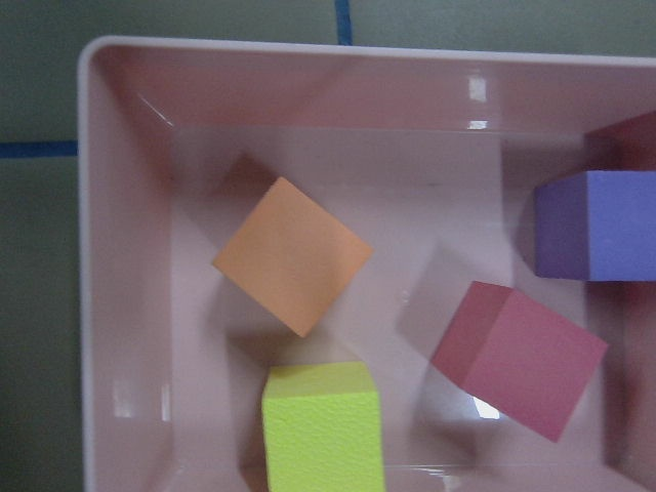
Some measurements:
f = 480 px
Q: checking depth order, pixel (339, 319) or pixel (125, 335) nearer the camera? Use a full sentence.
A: Of pixel (339, 319) and pixel (125, 335), the lower depth value goes to pixel (125, 335).
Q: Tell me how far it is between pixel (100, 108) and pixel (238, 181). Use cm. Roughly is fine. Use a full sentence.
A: The distance separating pixel (100, 108) and pixel (238, 181) is roughly 10 centimetres.
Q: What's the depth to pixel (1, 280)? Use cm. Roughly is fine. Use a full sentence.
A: The estimated depth of pixel (1, 280) from the camera is 31 centimetres.
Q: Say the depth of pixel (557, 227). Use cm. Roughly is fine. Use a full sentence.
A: Seen from the camera, pixel (557, 227) lies at a depth of 30 centimetres.
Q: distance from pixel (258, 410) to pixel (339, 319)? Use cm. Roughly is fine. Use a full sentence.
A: The distance of pixel (258, 410) from pixel (339, 319) is about 8 centimetres.
